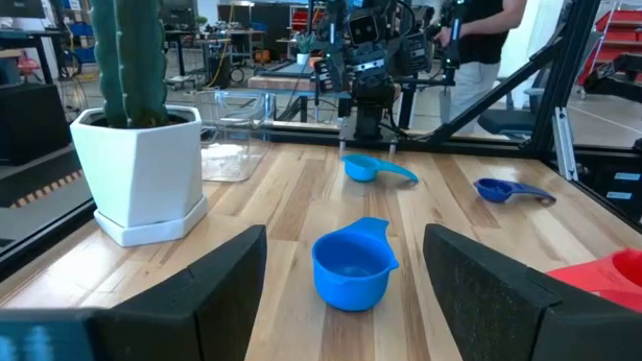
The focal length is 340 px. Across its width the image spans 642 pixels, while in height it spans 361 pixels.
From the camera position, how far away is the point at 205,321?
0.062m

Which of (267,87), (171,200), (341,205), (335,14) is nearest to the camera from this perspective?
(171,200)

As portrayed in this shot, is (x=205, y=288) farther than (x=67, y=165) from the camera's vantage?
No

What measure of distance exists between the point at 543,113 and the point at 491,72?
4.985ft

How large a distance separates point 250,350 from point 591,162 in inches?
30.29

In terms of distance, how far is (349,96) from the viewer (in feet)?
2.316

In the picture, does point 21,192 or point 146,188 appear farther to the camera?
point 21,192

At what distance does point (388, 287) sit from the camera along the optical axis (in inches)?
13.48

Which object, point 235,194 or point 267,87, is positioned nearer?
point 235,194

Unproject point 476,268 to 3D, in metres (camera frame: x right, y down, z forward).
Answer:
(0.036, 0.020, 0.077)

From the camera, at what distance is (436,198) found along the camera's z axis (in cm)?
53.0

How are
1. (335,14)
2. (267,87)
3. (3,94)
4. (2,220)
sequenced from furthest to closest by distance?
(3,94) > (2,220) > (267,87) > (335,14)

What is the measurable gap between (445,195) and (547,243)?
0.518ft

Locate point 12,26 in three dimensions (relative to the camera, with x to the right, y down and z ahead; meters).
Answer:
(-3.369, -1.679, 3.639)

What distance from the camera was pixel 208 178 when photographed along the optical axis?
0.565 m

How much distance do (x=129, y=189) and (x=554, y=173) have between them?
2.330ft

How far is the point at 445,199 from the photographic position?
1.729ft

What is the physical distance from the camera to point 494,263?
77 mm

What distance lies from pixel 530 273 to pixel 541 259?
390 mm

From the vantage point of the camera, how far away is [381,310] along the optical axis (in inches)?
12.34

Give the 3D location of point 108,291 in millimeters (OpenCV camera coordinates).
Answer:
(-206, 107, 322)

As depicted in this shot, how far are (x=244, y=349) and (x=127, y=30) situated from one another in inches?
13.56

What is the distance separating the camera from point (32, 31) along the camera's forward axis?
3760 mm
